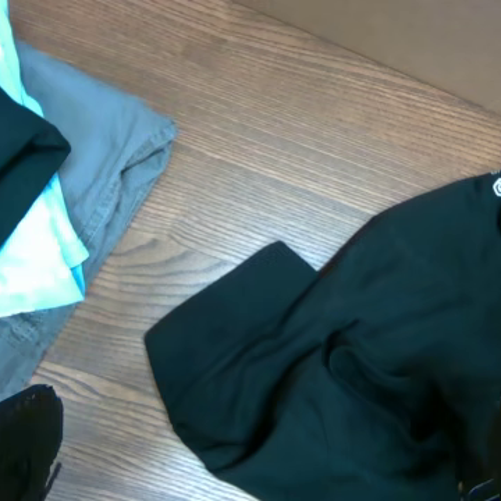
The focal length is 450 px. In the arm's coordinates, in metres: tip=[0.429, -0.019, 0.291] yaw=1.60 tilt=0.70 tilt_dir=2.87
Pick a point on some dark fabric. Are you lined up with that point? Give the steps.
Dark fabric: at (334, 370)
Spot straight below the gripper: (193, 363)
Offset right in the image ~ 0.119 m
Offset up in the image ~ -0.005 m
Image right, in the arm's axes = (cos(yaw), sin(yaw)) = (cos(1.60), sin(1.60)) = (-0.029, 1.000)
Image up, in the arm's axes = (-sin(yaw), cos(yaw)) = (-1.000, -0.029)
Move = offset right * image right + offset up * image up = 0.119 * (-0.029, 1.000) + (-0.005) * (-1.000, -0.029) = (0.002, 0.119) m
New position = tip + move = (0.429, -0.019) + (0.002, 0.119) = (0.431, 0.100) m
Length of the move = sqrt(0.002**2 + 0.119**2) = 0.119 m
Lined up (within 0.02 m)? 0.119 >= 0.02, so no
